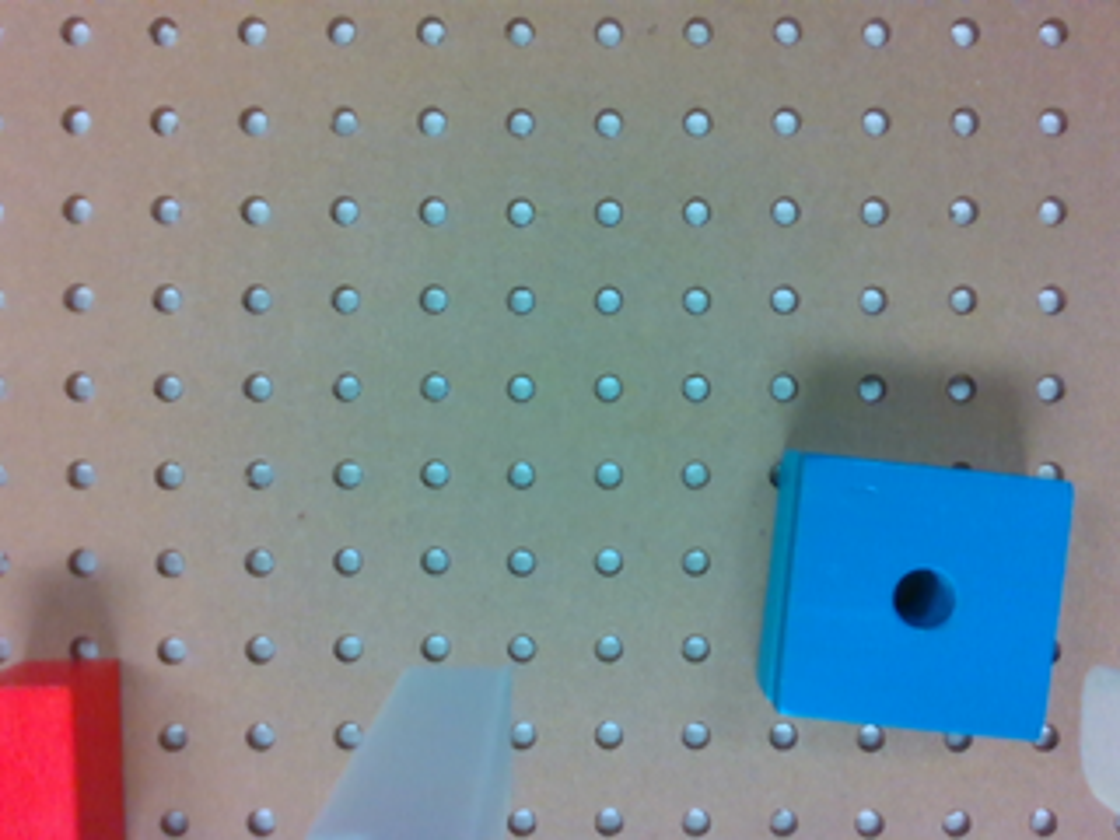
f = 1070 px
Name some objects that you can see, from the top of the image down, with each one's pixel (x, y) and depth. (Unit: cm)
1. blue block: [904, 596]; 30.3 cm
2. red block: [61, 747]; 28.4 cm

